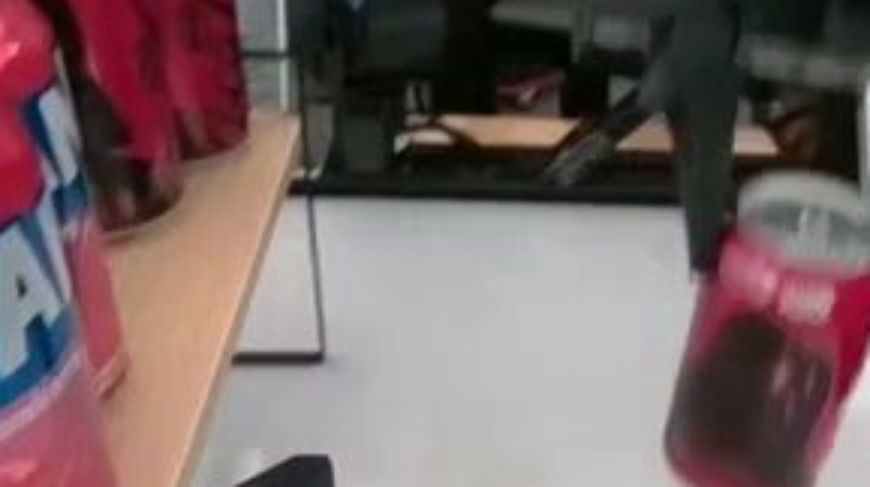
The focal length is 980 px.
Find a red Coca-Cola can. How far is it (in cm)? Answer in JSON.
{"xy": [790, 311], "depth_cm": 31.6}
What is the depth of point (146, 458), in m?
0.265
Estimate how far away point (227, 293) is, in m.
0.339
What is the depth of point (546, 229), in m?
0.704
